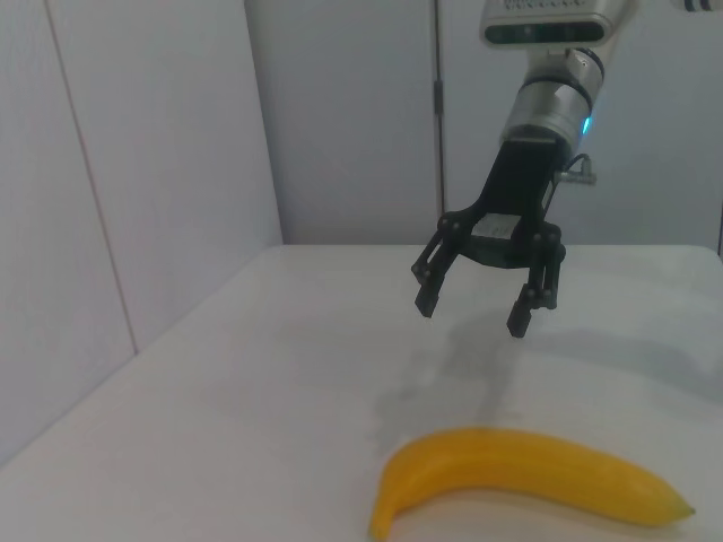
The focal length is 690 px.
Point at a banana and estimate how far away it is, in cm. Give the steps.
Position in the image: (560, 471)
Edges: (380, 486), (649, 473)
Apparent size = sqrt((649 - 380)^2 + (486 - 473)^2) = 269 px
True size ≈ 16.8 cm
Depth = focal length * true size / apparent size = 690 * 16.8 / 269 = 43.1 cm
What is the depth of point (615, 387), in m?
0.557
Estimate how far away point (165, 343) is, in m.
0.727
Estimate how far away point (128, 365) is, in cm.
69.1
